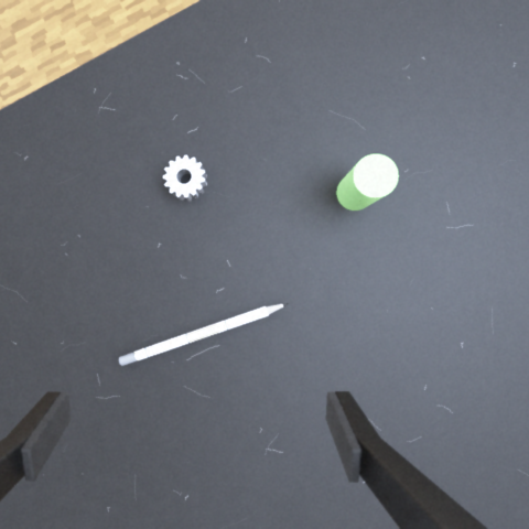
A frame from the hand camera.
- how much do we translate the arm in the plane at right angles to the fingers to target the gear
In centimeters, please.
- Left 2.6 centimeters, up 6.3 centimeters.
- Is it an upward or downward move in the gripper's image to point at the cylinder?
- Up.
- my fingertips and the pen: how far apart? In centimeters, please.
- 20.5 centimeters.
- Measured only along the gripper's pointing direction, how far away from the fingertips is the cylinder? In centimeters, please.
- 16.9 centimeters.
